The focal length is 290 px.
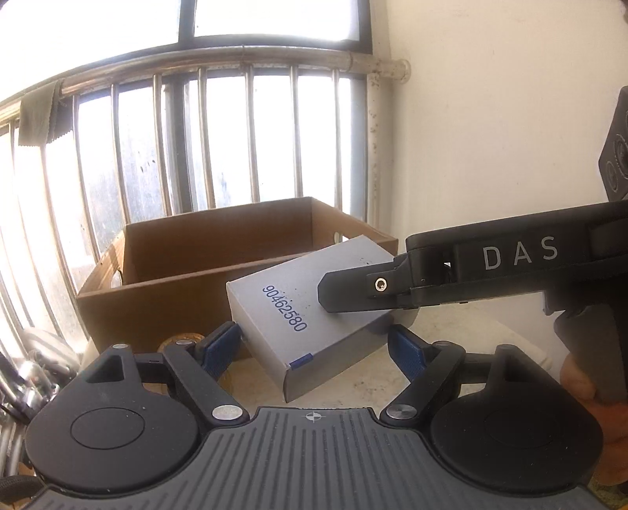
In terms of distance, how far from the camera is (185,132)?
68.0cm

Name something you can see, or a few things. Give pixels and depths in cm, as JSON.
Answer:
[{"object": "white box", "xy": [310, 310], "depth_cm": 13.2}]

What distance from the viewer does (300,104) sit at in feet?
2.344

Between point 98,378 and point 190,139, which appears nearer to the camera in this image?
point 98,378

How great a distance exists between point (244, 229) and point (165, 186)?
0.999 feet

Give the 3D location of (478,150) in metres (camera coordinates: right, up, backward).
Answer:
(0.384, 0.264, -0.590)

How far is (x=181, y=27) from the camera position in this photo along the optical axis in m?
0.563

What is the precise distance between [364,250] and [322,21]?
905mm

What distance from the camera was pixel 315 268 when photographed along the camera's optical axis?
15.2 centimetres

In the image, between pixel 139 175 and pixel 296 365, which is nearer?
pixel 296 365

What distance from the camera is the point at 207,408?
6.2cm

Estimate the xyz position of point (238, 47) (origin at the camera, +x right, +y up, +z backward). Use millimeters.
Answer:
(-196, 534, -578)

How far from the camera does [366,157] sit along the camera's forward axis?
843mm

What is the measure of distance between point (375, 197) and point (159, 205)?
2.057ft

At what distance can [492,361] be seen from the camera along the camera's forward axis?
0.265 ft

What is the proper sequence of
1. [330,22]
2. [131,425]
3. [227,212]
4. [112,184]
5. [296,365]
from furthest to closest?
[330,22] > [112,184] > [227,212] > [296,365] > [131,425]

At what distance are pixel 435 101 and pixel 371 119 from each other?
0.202 metres

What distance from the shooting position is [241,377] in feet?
0.978
